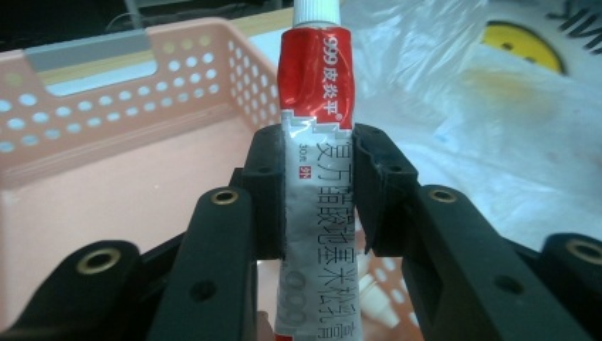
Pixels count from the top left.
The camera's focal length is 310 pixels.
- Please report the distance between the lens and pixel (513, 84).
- 14.7 inches
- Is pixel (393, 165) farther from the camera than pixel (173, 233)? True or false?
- false
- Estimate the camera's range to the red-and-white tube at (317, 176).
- 3.8 inches
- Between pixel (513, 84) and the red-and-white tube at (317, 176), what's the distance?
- 15.3 inches
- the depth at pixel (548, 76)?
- 14.3 inches
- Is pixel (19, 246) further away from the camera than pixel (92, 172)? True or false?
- false
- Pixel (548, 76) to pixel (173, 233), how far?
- 17.3 inches
